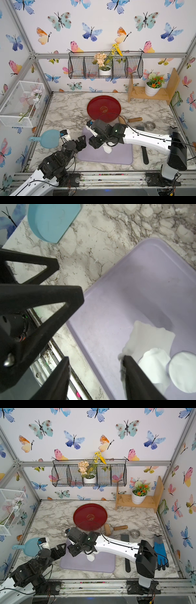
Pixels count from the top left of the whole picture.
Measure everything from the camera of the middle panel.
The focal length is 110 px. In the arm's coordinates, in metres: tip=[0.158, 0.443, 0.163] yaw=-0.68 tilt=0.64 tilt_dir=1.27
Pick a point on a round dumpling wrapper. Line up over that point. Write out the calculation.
Round dumpling wrapper: at (188, 372)
Going straight down, the gripper lands at: (112, 335)
Gap right in the image ~ 0.135 m
Gap up in the image ~ -0.054 m
Image right, in the arm's axes = (cos(yaw), sin(yaw)) = (cos(-0.68), sin(-0.68)) = (0.778, -0.629)
Image up, in the arm's axes = (-sin(yaw), cos(yaw)) = (0.629, 0.778)
Move = gap right * image right + gap up * image up = 0.135 * (0.778, -0.629) + (-0.054) * (0.629, 0.778) = (0.071, -0.127) m
Goal = tip + move = (0.158, 0.443) + (0.071, -0.127) = (0.229, 0.316) m
Distance to move = sqrt(0.071**2 + (-0.127)**2) = 0.145 m
Lined up to begin with (within 0.02 m)? 0.145 >= 0.02, so no
